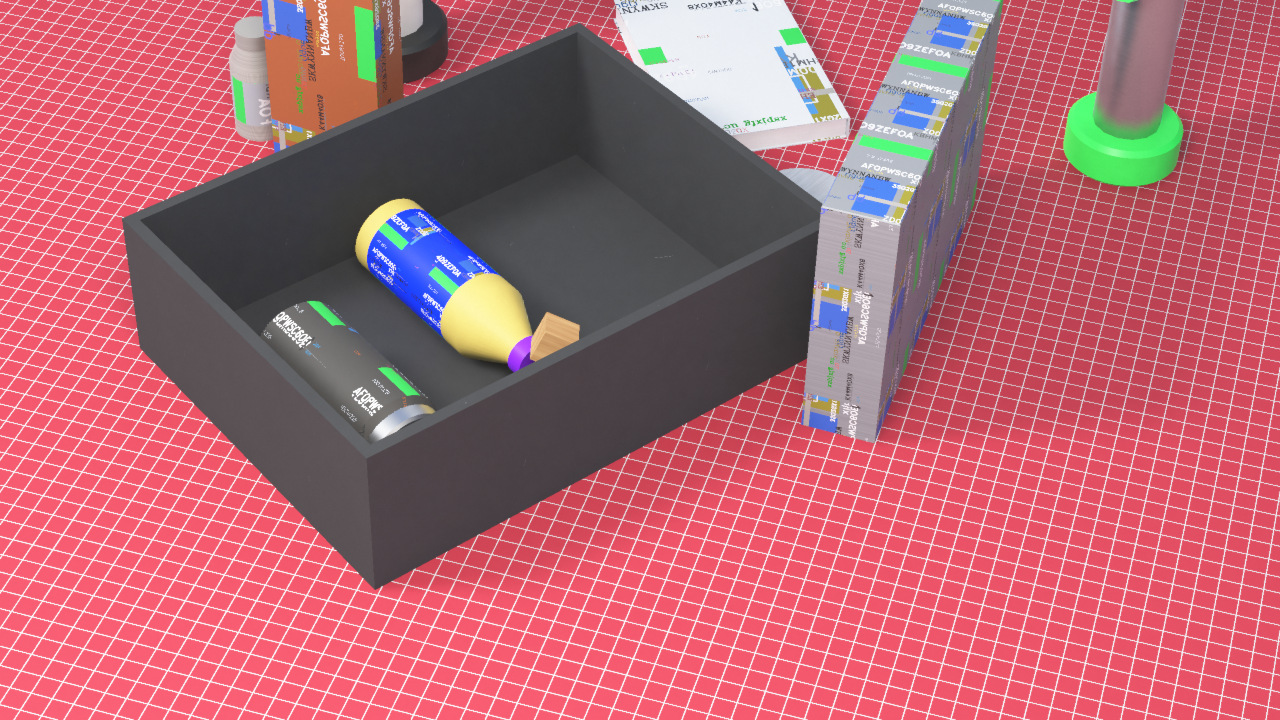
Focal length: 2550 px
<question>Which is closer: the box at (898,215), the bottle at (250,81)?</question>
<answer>the box</answer>
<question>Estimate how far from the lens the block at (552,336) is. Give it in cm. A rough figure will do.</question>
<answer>176 cm</answer>
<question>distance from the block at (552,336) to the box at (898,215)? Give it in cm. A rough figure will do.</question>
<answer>26 cm</answer>
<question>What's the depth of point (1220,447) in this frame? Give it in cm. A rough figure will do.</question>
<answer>180 cm</answer>
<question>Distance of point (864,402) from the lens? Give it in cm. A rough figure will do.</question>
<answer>177 cm</answer>
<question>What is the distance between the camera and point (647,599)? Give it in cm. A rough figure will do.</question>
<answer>167 cm</answer>
